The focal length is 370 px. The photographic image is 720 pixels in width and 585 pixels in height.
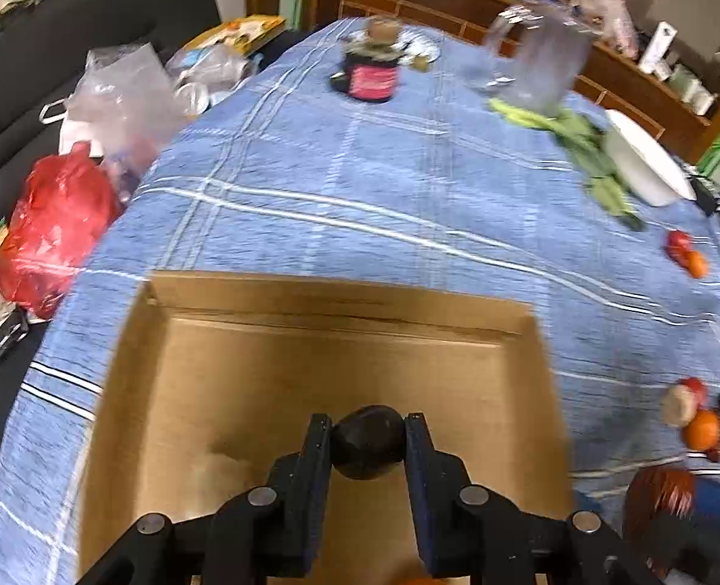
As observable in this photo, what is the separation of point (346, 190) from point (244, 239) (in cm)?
7.9

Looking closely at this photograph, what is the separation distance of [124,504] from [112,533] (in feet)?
0.054

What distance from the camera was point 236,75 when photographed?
74.6 centimetres

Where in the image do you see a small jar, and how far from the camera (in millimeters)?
(369,76), 315 millimeters

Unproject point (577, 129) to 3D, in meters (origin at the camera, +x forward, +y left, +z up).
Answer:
(0.372, -0.265, 0.209)

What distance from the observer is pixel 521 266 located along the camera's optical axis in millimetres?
246

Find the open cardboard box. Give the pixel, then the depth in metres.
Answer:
[223, 379], 0.173 metres

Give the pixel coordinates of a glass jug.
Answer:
[546,61]

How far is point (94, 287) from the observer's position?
0.606 feet

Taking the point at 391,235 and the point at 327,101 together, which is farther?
the point at 327,101

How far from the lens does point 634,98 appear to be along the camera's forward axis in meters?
0.658

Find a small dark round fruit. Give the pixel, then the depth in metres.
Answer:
(366, 450), 0.105 metres

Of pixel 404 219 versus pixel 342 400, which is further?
pixel 404 219

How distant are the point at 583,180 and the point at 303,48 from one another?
366mm

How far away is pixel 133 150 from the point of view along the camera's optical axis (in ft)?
1.679

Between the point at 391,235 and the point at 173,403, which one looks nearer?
the point at 173,403

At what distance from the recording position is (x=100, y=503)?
0.351ft

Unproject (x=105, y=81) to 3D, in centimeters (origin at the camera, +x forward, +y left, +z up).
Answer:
(41.4, 39.9, 34.4)

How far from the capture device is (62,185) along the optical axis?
1.368 feet

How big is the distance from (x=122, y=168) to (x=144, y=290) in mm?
521

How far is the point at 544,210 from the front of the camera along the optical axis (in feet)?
0.946
